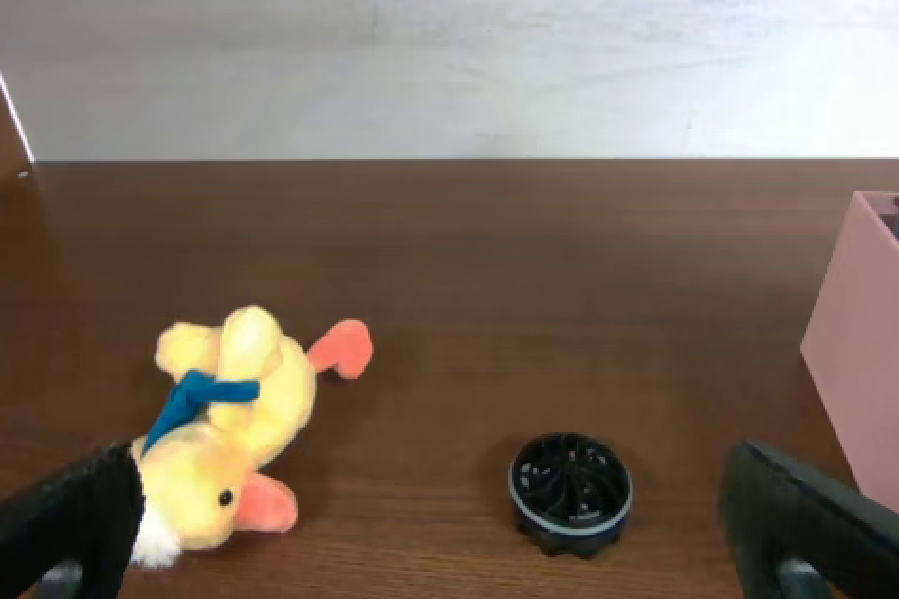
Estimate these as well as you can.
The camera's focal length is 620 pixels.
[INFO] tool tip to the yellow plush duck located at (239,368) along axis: 0.156m
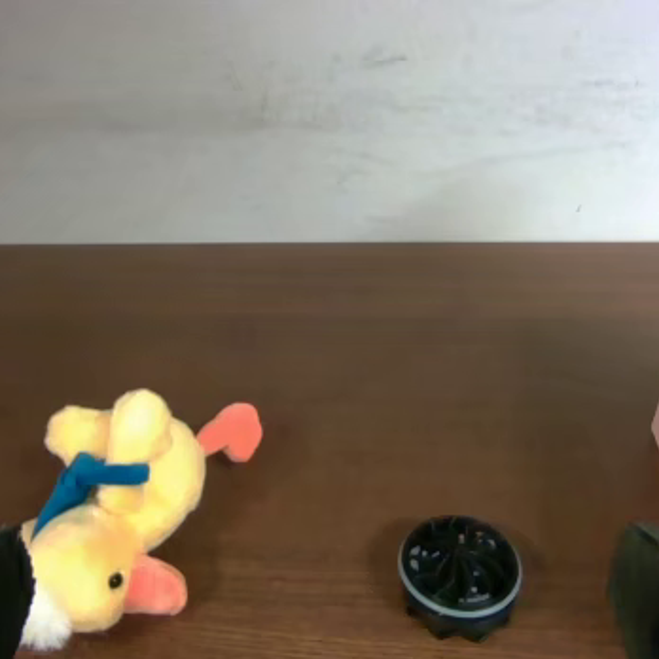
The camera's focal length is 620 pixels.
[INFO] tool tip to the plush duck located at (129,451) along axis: 0.151m
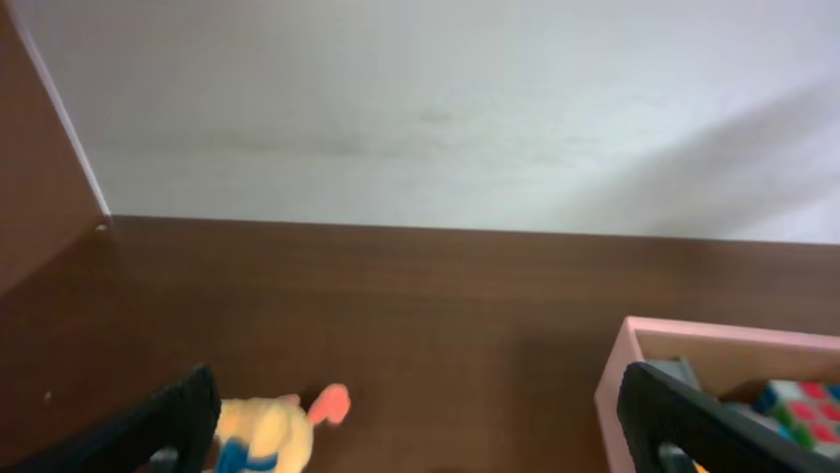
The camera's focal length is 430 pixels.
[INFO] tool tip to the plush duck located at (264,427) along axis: 0.131m
